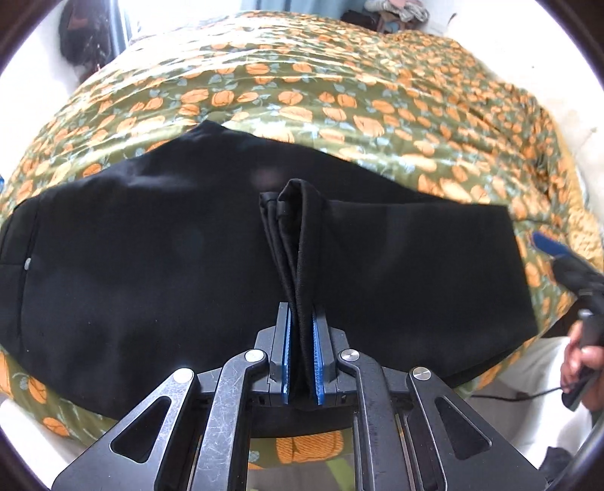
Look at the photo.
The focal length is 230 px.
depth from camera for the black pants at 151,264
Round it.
15 cm
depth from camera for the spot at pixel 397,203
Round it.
21 cm
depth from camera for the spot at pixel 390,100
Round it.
34 cm
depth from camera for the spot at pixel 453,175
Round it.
26 cm
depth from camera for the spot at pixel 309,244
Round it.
14 cm
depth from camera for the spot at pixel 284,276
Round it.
14 cm
